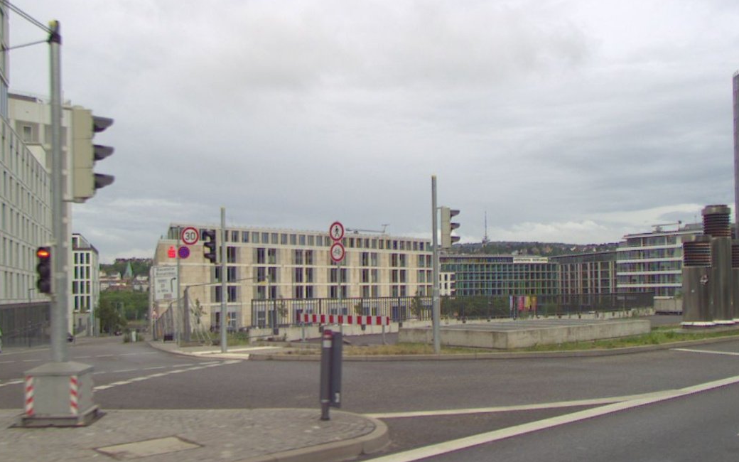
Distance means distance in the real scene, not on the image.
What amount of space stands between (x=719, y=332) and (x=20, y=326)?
64.7 meters

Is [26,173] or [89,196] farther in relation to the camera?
[26,173]

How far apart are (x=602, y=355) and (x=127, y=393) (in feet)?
34.7

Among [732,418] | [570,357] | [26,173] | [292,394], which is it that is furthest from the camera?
[26,173]

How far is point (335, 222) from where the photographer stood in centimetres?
2187

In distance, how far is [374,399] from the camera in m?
9.42

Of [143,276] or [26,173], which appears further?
[26,173]

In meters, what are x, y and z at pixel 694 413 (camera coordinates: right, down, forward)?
(3.89, 2.13, 8.80)

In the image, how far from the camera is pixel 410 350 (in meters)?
16.3

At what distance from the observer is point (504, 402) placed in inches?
364

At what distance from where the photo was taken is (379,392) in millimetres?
9970

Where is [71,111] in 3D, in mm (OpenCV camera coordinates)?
(-3111, -1201, 7168)

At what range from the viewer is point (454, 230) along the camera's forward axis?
647 inches

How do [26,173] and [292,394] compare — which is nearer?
[292,394]

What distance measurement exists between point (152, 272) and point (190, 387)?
74.7ft

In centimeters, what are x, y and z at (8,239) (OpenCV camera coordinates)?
(-3302, 68, 6159)

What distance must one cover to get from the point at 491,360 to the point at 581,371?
7.50 feet

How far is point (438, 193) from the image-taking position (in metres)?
16.6

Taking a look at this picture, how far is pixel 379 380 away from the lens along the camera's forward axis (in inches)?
449

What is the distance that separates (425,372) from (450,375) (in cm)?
47

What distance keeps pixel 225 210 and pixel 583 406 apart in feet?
40.2

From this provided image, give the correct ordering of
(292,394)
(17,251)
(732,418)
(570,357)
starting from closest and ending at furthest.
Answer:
(732,418) < (292,394) < (570,357) < (17,251)

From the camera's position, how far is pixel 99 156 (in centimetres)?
721
